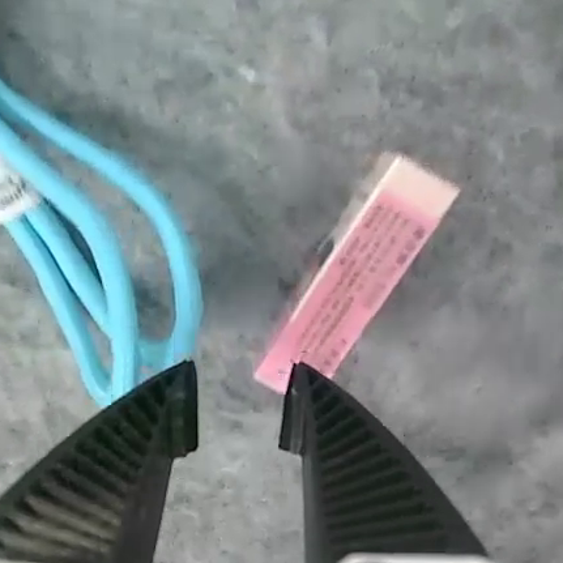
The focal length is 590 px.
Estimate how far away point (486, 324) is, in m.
0.146
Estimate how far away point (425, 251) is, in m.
0.142
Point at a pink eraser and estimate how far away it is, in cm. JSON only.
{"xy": [361, 284], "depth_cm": 13.3}
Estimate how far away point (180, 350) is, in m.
0.136
